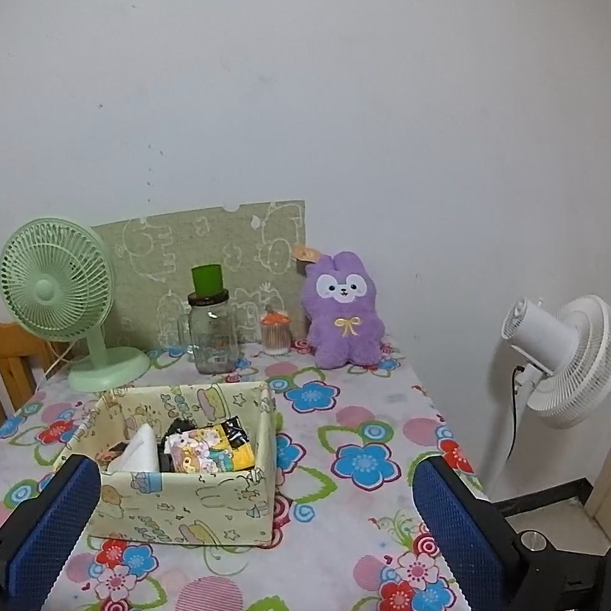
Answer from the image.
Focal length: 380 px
> Determine the physical width of the purple plush rabbit. Report lengths in centimeters. No need to be exact. Format: JSON
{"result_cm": 12}
> Which of the white tissue pack and the green desk fan at pixel (62,299) is at the greater distance from the camera? Format: JSON
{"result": "green desk fan"}
> Say the depth of the pale yellow fabric box. Report lengths in centimeters. No need to be exact. Format: JSON
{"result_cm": 31}
> Distance of the white floor fan at pixel (561,354) from the lens? Report lengths in centimeters. No need to be exact. Format: JSON
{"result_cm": 57}
